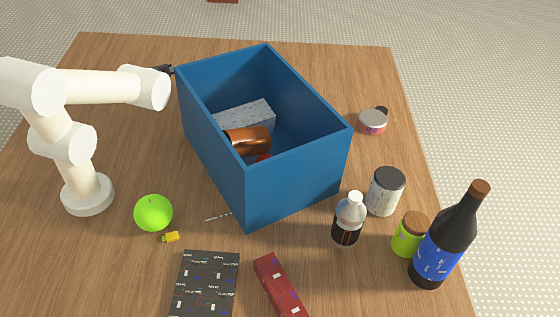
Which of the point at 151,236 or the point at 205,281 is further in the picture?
the point at 151,236

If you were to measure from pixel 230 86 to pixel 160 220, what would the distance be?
42.0 cm

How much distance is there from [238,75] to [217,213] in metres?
0.38

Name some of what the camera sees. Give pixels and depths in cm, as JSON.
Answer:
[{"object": "can", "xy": [385, 191], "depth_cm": 92.5}, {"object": "jar", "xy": [410, 234], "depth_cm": 86.2}, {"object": "mug", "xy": [249, 140], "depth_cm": 98.1}, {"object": "plug", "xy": [170, 236], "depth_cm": 92.0}]

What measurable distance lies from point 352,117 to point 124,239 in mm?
717

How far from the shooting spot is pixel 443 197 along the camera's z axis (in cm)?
186.1

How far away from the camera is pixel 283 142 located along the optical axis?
115.1 cm

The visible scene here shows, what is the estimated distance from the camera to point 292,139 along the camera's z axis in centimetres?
114.5

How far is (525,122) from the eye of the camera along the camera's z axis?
225.4cm

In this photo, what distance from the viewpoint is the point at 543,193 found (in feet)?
6.27

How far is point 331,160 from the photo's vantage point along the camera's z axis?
3.018 feet

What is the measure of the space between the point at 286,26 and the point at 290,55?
1465 millimetres

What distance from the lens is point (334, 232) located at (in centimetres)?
91.1

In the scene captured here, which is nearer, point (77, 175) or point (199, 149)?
point (77, 175)

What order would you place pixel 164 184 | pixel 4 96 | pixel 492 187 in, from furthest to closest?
pixel 492 187 → pixel 164 184 → pixel 4 96

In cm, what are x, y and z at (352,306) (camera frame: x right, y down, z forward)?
(14.8, 30.1, 84.0)

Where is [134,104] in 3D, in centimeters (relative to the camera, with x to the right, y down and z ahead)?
(-32.3, -12.1, 91.8)

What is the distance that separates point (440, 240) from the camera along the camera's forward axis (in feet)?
2.49
